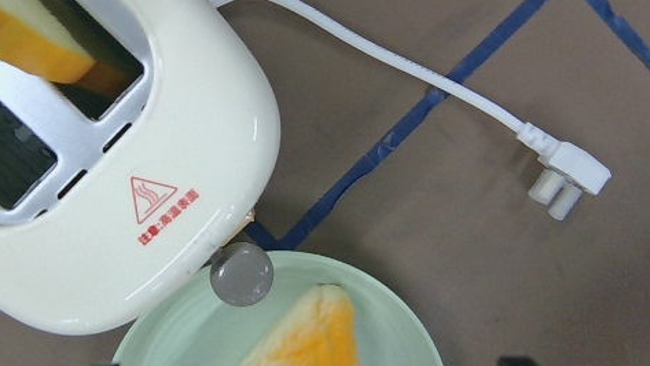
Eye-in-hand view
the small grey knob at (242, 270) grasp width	0.023 m
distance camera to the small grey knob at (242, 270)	0.238 m
